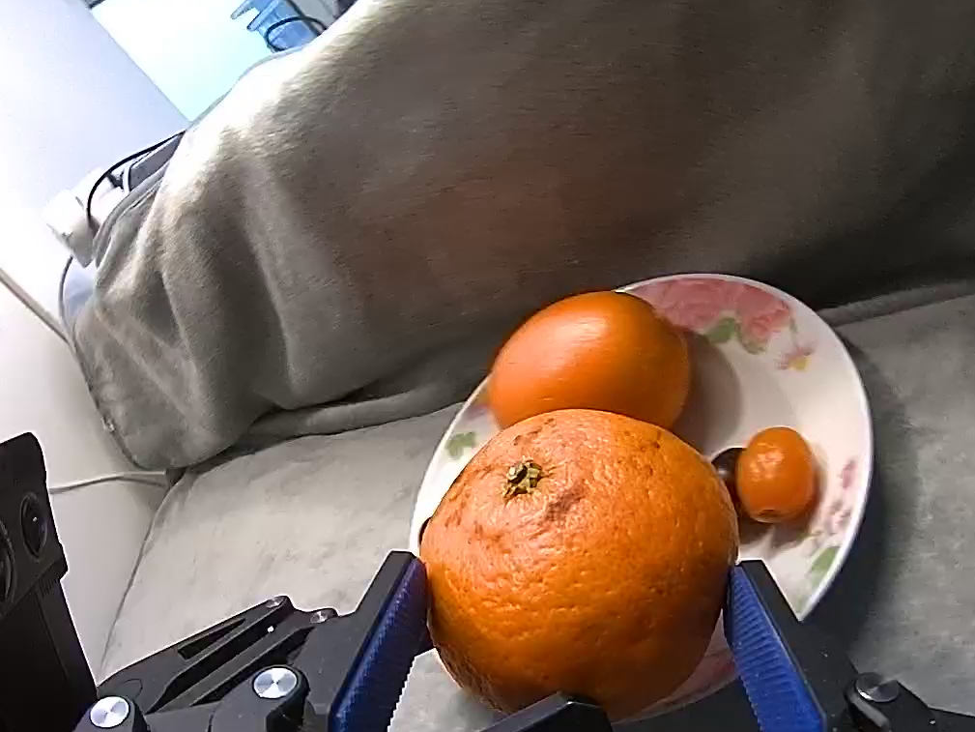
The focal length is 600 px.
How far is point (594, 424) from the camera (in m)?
0.129
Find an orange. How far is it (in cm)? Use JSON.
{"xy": [577, 554], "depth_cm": 10.5}
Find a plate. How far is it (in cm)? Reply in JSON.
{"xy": [770, 362], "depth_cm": 20.7}
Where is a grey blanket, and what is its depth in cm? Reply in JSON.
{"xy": [841, 52], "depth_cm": 14.4}
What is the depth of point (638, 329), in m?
0.197
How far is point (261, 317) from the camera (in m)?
0.324
